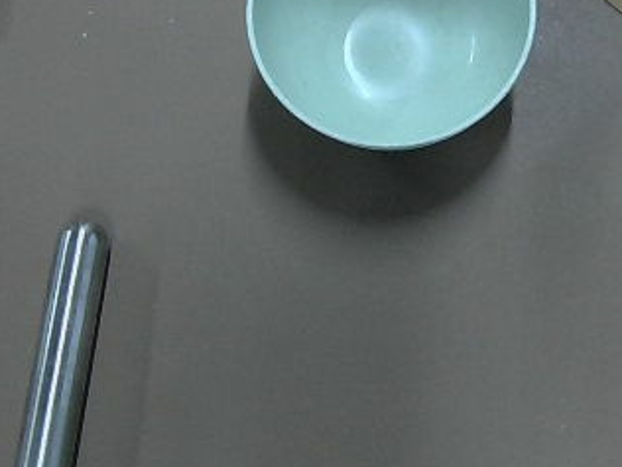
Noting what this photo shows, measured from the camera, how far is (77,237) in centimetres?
45.1

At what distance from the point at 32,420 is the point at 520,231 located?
0.244 metres

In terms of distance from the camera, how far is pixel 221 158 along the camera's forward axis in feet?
1.540

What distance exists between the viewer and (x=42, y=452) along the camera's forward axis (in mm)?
435

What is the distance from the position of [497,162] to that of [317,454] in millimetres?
165

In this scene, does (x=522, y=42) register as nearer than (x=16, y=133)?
Yes

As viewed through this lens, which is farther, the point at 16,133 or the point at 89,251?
the point at 16,133

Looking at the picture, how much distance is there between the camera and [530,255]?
1.445 ft

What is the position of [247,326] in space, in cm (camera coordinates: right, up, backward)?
(-3.0, -4.5, -45.3)

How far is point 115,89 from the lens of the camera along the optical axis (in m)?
0.483

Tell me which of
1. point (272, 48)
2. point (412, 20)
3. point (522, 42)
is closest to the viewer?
point (522, 42)

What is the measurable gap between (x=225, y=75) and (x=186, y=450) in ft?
0.611

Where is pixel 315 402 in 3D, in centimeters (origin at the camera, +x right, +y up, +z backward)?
(0.3, -8.0, -44.3)

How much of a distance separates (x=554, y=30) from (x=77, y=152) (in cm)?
25.4

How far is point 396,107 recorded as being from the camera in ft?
1.483

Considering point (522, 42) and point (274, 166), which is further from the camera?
point (274, 166)

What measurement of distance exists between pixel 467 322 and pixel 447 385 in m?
0.031

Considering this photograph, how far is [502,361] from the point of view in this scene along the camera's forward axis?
1.424ft

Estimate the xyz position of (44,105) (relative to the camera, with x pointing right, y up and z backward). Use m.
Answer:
(-0.138, 0.067, -0.487)

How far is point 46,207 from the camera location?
0.477 meters

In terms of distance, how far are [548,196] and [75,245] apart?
230 millimetres

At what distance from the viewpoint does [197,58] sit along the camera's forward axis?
0.480m

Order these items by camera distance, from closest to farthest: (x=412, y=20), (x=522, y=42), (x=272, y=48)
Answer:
1. (x=522, y=42)
2. (x=272, y=48)
3. (x=412, y=20)
